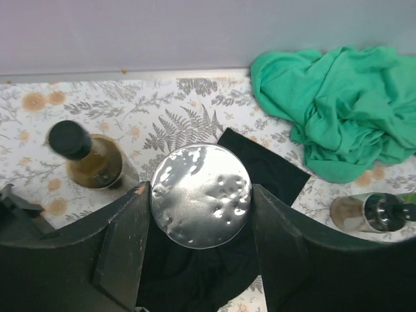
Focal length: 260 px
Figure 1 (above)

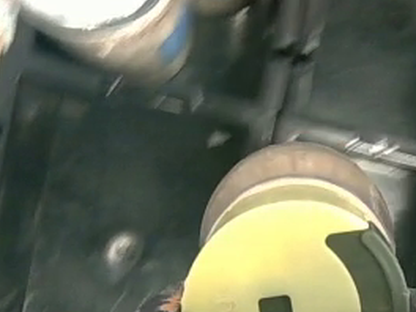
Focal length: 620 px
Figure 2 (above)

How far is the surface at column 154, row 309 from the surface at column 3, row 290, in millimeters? about 220 mm
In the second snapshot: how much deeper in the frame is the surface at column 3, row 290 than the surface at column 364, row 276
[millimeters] about 206 mm
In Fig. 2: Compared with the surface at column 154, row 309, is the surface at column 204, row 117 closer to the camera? no
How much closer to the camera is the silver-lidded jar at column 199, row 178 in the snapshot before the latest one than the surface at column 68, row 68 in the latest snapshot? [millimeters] 143 mm
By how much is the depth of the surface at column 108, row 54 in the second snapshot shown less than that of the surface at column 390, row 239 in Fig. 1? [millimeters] 227 mm
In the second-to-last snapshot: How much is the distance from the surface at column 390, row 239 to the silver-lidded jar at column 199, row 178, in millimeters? about 521 mm
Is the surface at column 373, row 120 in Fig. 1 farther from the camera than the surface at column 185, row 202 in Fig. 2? yes
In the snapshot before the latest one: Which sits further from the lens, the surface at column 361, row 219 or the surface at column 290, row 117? the surface at column 290, row 117
